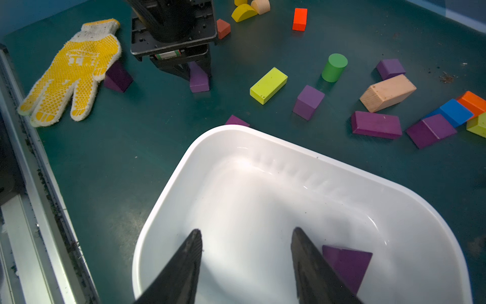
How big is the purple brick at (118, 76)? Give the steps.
Real size ≈ 4.0 cm
Edge pixels: (109, 88), (125, 70)
Size in the image = √((125 - 109)² + (88 - 70)²) = 24 px
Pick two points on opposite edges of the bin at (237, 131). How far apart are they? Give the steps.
Real size ≈ 24.8 cm
Edge pixels: (149, 214), (439, 214)
Size in the image = 439 - 149 = 290 px
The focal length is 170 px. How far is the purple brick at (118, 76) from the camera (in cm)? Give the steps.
Distance = focal length · real size / size in the image = 170 · 4.0 / 24 = 28.3 cm
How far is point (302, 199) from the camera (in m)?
0.214
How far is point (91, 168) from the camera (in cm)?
23.7
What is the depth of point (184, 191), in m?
0.184
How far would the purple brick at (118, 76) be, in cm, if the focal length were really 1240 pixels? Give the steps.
Distance = focal length · real size / size in the image = 1240 · 4.0 / 24 = 206.7 cm
